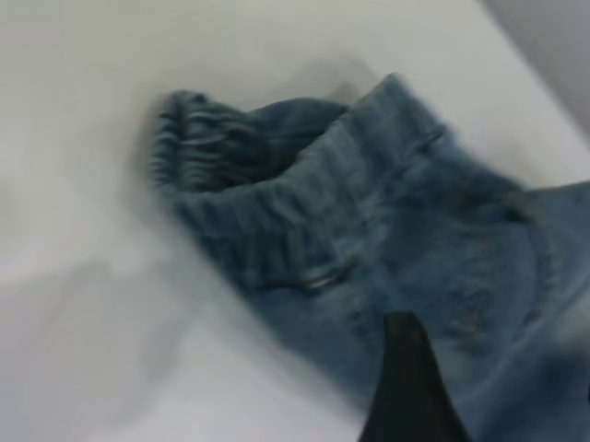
From the camera, how far is point (9, 393), in centimeters? Digits only.

20.6

Which is the closer of the two, point (22, 97) or point (197, 74)?

point (22, 97)

How far does the camera sit from point (14, 334), in centimeters? Digits only.

21.0

